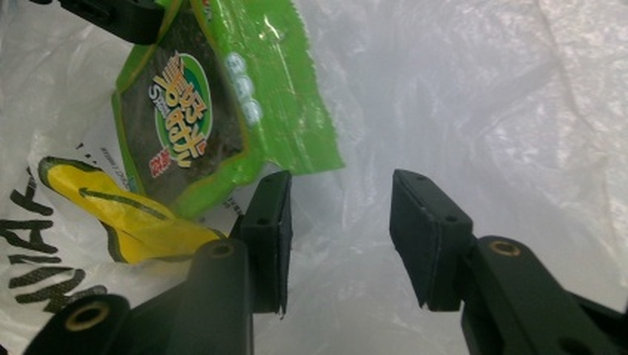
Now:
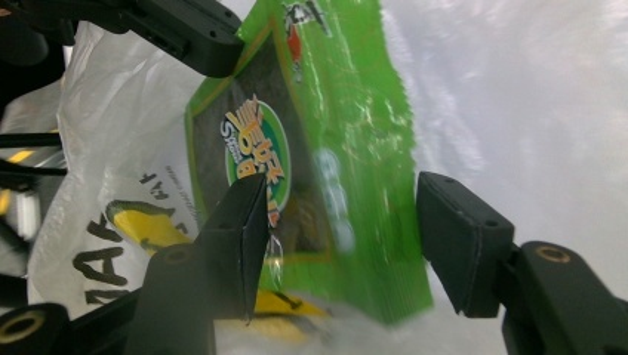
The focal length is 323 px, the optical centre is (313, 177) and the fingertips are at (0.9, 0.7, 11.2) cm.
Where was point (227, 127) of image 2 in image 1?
[155, 90]
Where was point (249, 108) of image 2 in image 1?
[173, 64]
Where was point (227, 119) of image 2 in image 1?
[154, 82]
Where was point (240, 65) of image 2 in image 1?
[162, 31]
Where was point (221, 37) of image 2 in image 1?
[143, 3]
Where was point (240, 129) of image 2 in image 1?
[167, 87]
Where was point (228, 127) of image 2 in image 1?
[156, 90]
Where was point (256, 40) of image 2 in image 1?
[175, 3]
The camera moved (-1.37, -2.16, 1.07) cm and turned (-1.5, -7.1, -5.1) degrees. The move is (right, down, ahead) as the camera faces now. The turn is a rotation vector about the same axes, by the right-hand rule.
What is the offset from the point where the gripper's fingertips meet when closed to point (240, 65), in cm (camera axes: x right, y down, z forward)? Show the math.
In image 1: (162, 31)
Lens distortion: small
Without the rotation = (162, 31) rotated by (1.5, 7.1, 5.1) degrees = (220, 17)
Parallax in y = 17 - 65 = -48 px
Pixels from centre = 17 - 177 = -160 px
Depth = (focal length * move down - pixels from centre * move ahead) / parallax = (323 * (-2.16) - (-160) * 1.07) / (-48) = (-697.68 - (-171.2)) / (-48) = -526.48 / (-48) = 11.0 cm
Right of the camera = (x - centre x) * depth / focal length = (240 - 313) * 11.0 / 323 = -2.5 cm
Down from the camera = (y - centre y) * depth / focal length = (65 - 177) * 11.0 / 323 = -3.8 cm
Offset = (right, down, depth) - fingertips = (-2.5, -3.8, 11.0) - (0.9, 0.7, 11.2) = (-3.4, -4.5, -0.2) cm
If I closed now, would that point be between the fingertips? no
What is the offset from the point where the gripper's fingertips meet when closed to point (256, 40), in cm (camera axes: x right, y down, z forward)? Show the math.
In image 1: (175, 3)
Lens distortion: small
Without the rotation = (175, 3) rotated by (1.5, 7.1, 5.1) degrees = (234, -10)
Parallax in y = -10 - 40 = -50 px
Pixels from centre = -10 - 177 = -187 px
Depth = (focal length * move down - pixels from centre * move ahead) / parallax = (323 * (-2.16) - (-187) * 1.07) / (-50) = (-697.68 - (-200.09)) / (-50) = -497.59 / (-50) = 10.0 cm
Right of the camera = (x - centre x) * depth / focal length = (256 - 313) * 10.0 / 323 = -1.8 cm
Down from the camera = (y - centre y) * depth / focal length = (40 - 177) * 10.0 / 323 = -4.2 cm
Offset = (right, down, depth) - fingertips = (-1.8, -4.2, 10.0) - (0.9, 0.7, 11.2) = (-2.7, -4.9, -1.2) cm
If I closed now, would that point be between the fingertips? no
